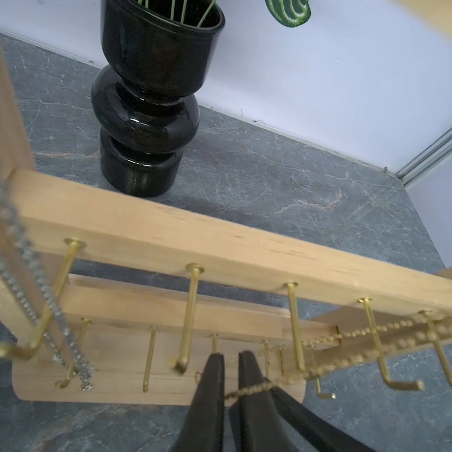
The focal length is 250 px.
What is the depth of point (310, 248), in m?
0.104
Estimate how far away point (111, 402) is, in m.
0.197
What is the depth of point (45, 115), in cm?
31.3
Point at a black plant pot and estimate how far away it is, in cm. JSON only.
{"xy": [158, 52], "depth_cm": 18.1}
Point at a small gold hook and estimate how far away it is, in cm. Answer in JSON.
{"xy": [63, 383], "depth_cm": 18.5}
